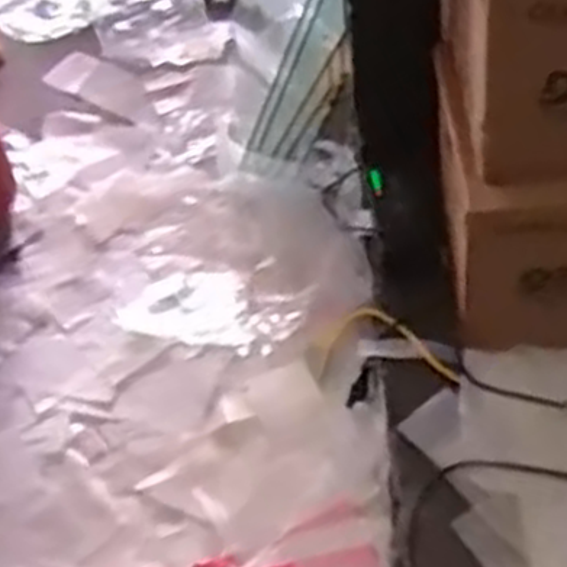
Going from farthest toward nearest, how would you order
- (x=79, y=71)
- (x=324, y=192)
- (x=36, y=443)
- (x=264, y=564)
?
1. (x=79, y=71)
2. (x=324, y=192)
3. (x=36, y=443)
4. (x=264, y=564)

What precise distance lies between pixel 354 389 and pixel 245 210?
0.419 metres

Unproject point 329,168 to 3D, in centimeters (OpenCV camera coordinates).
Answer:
(8.4, -20.9, 202.5)

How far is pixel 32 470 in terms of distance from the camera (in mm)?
1695

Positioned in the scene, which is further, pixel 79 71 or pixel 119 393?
pixel 79 71

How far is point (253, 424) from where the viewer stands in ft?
5.564

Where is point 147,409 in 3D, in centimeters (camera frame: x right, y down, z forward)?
(-20.1, 18.5, 172.8)

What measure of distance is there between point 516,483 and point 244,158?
0.750 m

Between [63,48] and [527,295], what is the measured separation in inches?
44.48

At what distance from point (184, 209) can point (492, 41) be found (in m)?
0.827

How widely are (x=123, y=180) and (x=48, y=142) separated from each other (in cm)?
19.7

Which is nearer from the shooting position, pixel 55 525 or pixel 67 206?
pixel 55 525

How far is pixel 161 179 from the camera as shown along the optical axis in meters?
2.045

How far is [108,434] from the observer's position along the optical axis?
171.5 cm

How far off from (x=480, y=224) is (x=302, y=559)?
509 mm

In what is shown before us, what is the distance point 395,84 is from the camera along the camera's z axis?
1.725 meters

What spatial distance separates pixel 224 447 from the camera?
5.497ft

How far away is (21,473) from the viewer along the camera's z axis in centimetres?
169.6

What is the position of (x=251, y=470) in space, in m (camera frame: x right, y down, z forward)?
(-0.043, 0.264, 1.651)

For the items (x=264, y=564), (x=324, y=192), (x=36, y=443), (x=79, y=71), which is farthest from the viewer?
(x=79, y=71)

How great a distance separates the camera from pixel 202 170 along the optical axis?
202.2 cm

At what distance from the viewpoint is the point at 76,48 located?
2.234 metres
